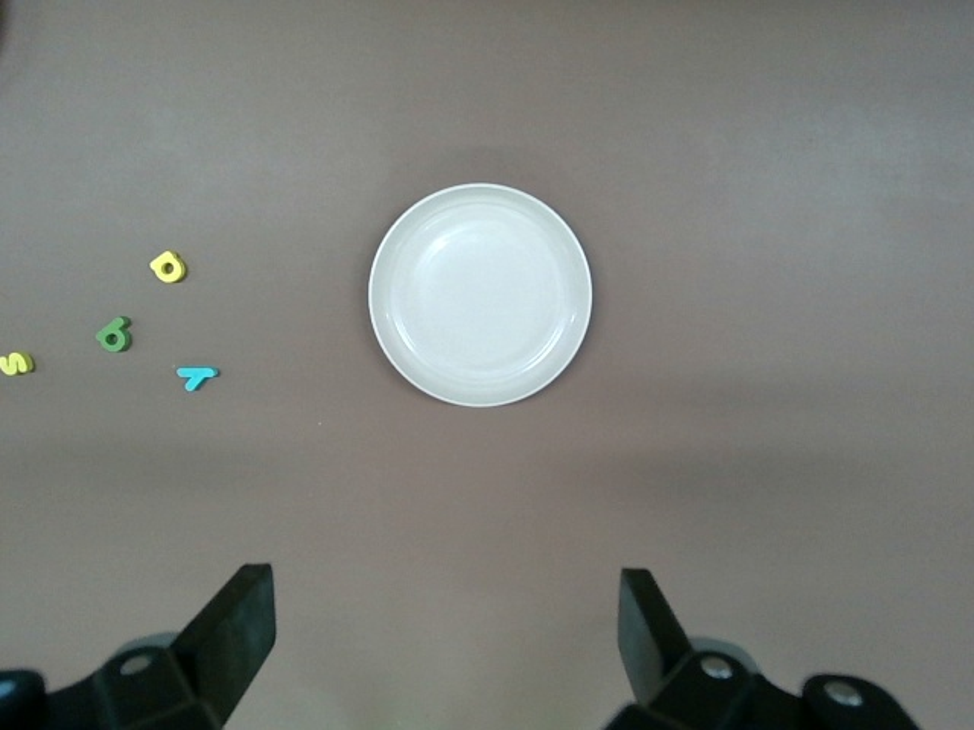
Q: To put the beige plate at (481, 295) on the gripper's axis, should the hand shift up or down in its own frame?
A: up
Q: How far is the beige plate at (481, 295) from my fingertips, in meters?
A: 0.399
